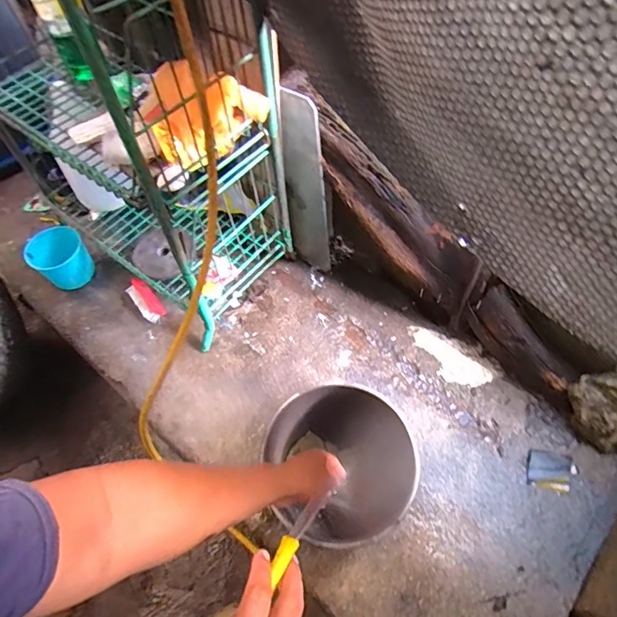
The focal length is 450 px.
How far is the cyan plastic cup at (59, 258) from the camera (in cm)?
110.6
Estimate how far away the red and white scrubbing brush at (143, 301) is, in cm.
108.5
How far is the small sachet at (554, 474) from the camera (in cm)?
83.4
